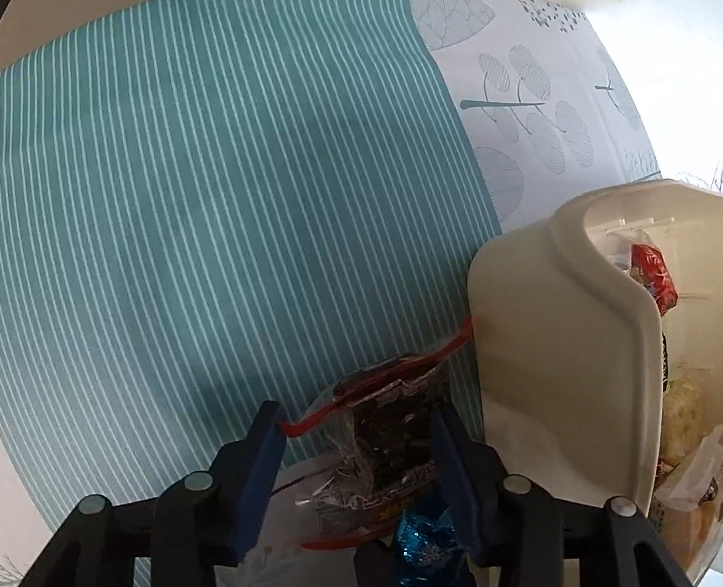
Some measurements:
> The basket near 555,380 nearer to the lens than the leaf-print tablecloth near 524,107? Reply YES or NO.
YES
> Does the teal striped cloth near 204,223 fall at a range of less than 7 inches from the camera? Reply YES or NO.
YES
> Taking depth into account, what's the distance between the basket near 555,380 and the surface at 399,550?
3.3 inches
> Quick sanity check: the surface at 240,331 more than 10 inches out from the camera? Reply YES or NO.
NO
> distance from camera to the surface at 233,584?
4.4 inches
